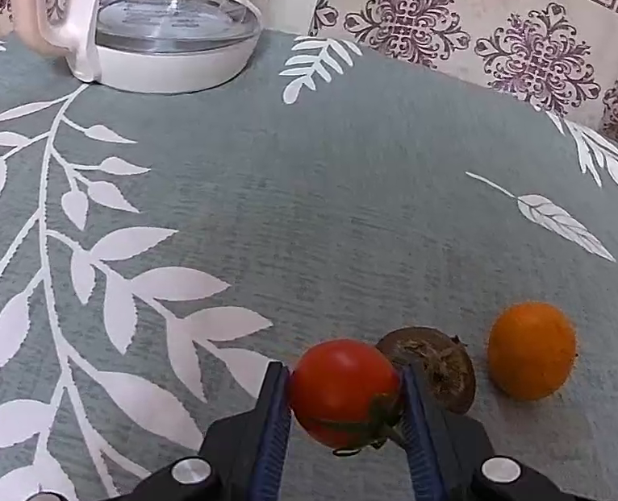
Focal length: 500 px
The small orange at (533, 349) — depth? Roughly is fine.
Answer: Roughly 172mm from the viewpoint.
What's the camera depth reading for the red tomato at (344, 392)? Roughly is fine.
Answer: I'd say 109mm.
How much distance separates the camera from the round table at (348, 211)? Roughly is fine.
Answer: Looks like 252mm.
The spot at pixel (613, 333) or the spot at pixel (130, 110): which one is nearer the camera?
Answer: The spot at pixel (613, 333) is in front.
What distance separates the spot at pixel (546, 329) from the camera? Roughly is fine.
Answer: That's 174mm.
